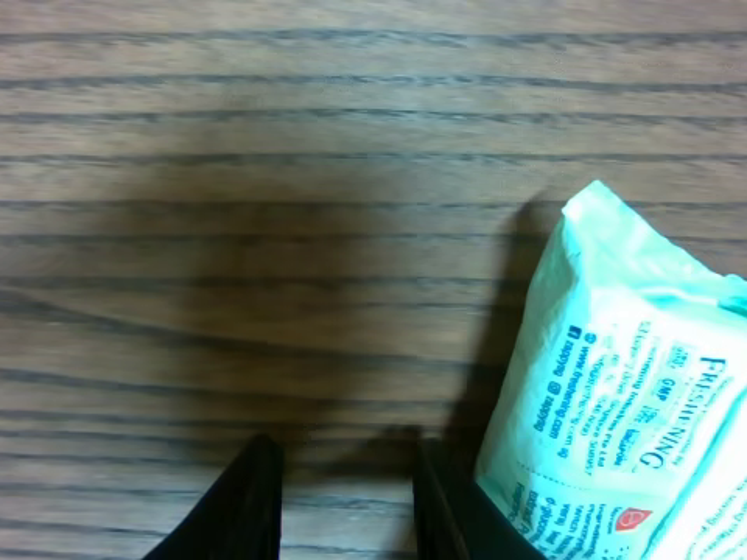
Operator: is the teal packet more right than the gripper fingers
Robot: yes
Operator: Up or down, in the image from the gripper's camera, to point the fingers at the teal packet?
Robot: up
